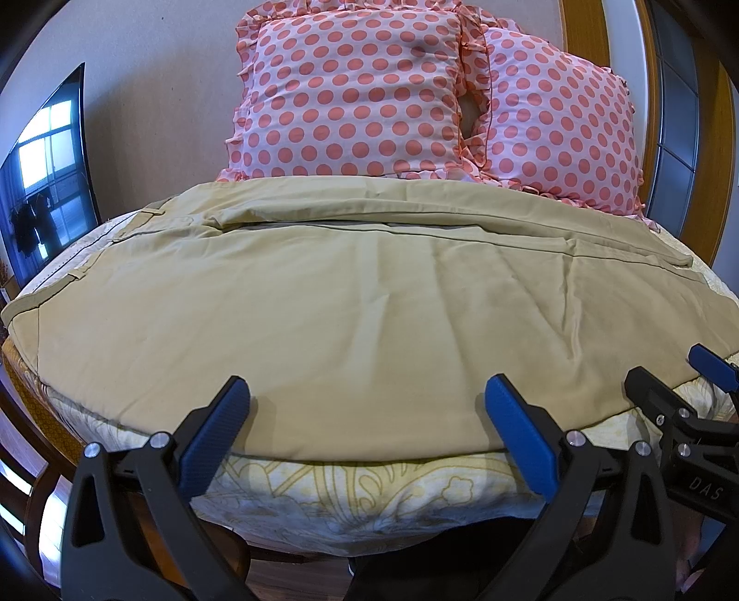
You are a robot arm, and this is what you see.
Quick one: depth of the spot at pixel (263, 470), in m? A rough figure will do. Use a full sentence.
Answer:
The estimated depth of the spot at pixel (263, 470) from the camera is 0.09 m.
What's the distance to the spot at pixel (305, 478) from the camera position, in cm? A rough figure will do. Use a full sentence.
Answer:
In this image, the depth of the spot at pixel (305, 478) is roughly 9 cm.
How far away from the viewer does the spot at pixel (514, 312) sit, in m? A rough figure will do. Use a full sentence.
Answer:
Seen from the camera, the spot at pixel (514, 312) lies at a depth of 0.15 m.
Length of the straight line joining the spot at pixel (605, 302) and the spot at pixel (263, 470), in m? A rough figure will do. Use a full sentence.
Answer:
The spot at pixel (605, 302) and the spot at pixel (263, 470) are 0.25 m apart.
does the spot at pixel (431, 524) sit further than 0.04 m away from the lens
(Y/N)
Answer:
Y
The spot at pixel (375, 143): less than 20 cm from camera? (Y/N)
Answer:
N
